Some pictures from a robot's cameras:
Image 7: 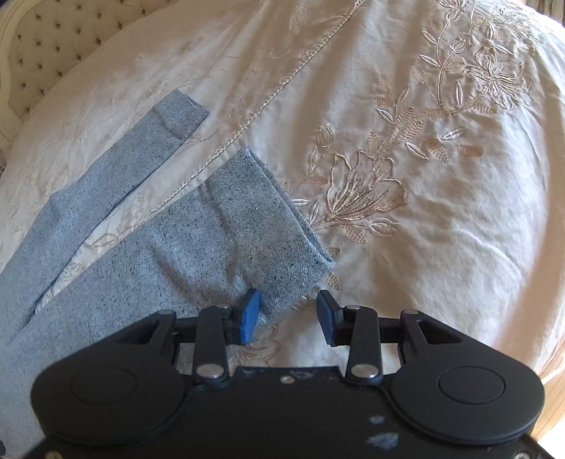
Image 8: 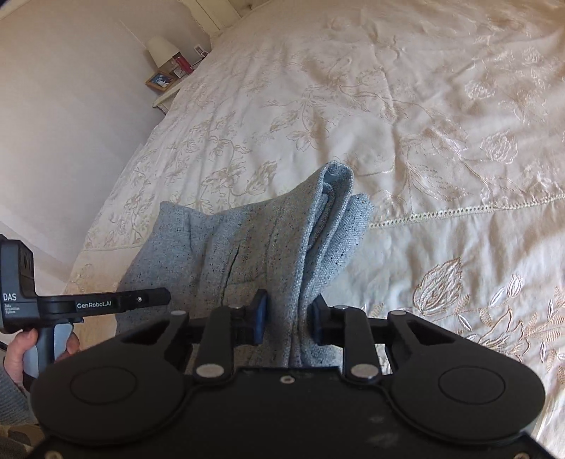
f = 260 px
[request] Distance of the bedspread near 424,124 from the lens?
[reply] 0.26 m
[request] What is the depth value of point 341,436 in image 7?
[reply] 0.04 m
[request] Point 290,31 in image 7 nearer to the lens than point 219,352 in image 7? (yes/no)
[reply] no
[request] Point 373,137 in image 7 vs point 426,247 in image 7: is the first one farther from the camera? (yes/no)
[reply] yes
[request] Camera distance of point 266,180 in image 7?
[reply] 0.17 m
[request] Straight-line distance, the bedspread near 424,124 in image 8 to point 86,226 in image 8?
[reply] 1.73 m
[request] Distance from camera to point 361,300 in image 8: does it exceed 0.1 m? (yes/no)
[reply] yes
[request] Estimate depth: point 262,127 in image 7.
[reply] 0.23 m
